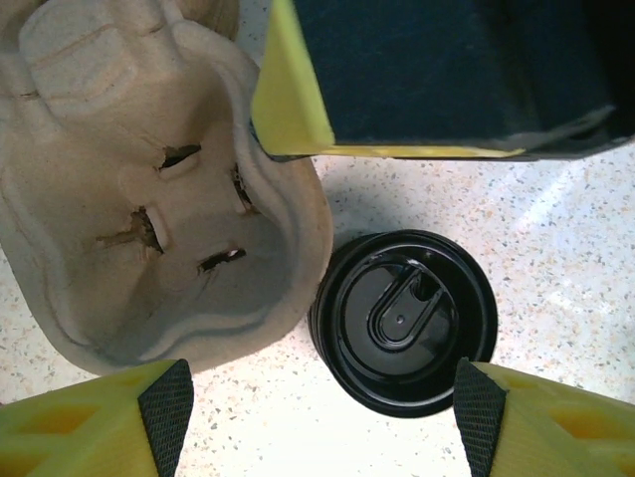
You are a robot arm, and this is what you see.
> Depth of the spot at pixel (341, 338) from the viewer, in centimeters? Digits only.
19.2
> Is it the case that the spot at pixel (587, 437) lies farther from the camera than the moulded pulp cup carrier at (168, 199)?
no
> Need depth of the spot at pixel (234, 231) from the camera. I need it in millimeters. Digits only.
151
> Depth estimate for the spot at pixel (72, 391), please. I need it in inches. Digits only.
2.8
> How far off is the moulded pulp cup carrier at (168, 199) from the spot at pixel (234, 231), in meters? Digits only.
0.035
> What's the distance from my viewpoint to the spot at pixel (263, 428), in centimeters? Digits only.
23.4
